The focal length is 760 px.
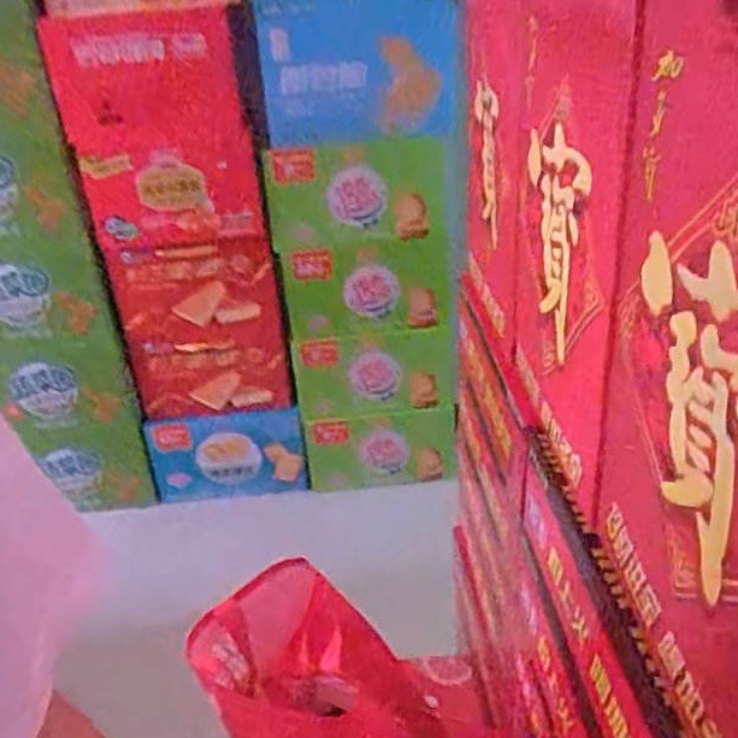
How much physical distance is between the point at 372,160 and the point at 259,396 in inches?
27.03

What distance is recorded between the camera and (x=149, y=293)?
6.343 ft

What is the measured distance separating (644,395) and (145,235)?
158.3 centimetres

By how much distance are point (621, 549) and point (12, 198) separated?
168.3 centimetres

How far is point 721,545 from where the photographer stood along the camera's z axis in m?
0.398

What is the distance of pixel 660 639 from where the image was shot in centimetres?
47.4

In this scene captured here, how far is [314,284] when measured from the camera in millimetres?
1922

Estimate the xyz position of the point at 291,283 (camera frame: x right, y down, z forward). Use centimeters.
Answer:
(-19.6, -21.8, 194.6)

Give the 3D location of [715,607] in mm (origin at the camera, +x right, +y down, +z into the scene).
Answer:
(186, 128, 411)

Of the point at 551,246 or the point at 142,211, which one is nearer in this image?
the point at 551,246

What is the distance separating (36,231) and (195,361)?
49.8cm

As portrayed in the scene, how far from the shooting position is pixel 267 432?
6.852 feet

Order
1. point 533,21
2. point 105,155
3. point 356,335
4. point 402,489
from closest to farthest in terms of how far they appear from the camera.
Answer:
point 533,21
point 105,155
point 356,335
point 402,489

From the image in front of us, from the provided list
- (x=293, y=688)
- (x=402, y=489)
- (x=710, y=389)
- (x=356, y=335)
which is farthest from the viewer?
(x=402, y=489)

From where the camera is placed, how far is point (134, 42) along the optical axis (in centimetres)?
164.5

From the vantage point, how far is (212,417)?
208.3 centimetres

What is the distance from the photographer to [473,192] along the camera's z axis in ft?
3.074

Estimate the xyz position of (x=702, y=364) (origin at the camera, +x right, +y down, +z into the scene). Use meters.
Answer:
(0.165, -0.002, 0.380)

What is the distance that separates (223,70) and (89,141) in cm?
34.2

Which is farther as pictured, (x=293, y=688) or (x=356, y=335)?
(x=356, y=335)

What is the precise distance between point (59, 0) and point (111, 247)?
1.759 feet

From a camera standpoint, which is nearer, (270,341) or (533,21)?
(533,21)

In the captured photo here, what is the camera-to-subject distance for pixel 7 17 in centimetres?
165.2
